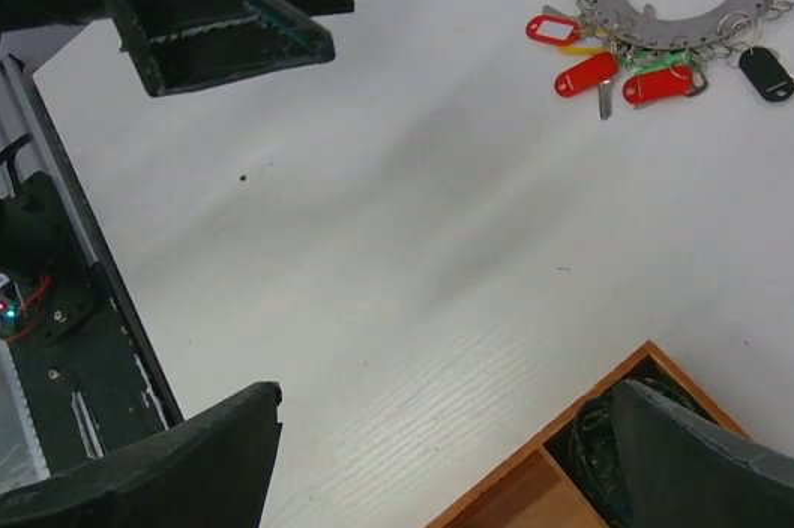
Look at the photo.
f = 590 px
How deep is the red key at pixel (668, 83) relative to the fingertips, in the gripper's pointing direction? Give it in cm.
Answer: 31.9
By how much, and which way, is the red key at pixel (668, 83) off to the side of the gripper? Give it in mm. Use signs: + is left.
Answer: -159
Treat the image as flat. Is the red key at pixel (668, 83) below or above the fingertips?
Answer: above
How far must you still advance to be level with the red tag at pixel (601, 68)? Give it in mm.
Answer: 348
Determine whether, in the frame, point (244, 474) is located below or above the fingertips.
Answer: below
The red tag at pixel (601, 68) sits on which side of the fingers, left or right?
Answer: right
